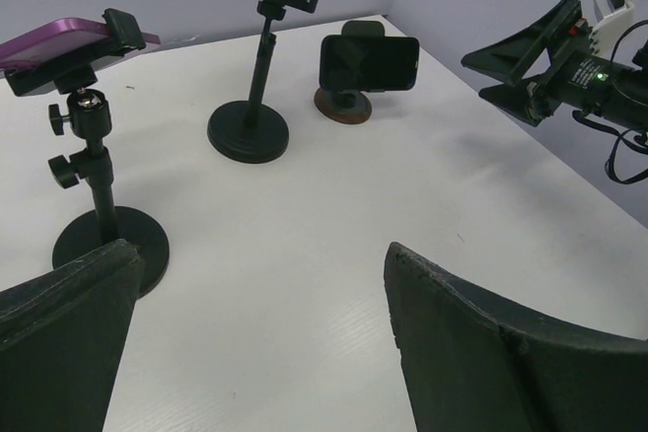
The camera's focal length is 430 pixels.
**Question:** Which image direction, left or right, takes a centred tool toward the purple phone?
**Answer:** Left.

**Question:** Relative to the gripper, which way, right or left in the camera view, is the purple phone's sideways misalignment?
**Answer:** Left.

